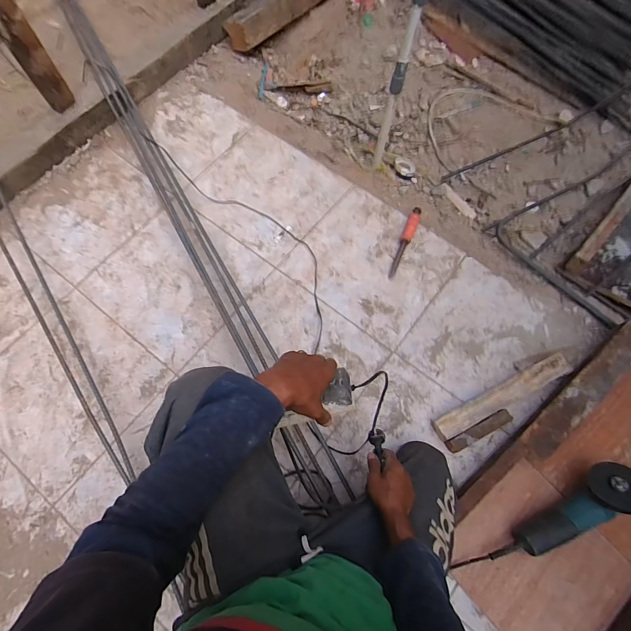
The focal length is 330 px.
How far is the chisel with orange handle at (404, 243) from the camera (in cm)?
94.2
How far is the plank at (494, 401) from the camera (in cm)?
78.0
